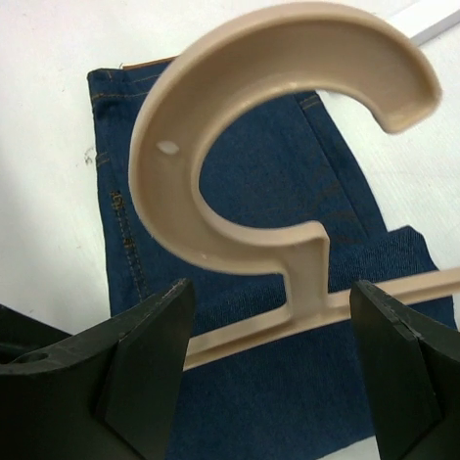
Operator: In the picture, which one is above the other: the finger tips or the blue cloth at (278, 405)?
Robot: the finger tips
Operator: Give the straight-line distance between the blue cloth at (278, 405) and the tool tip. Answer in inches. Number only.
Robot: 6.4
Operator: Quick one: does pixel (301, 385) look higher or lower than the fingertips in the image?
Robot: lower
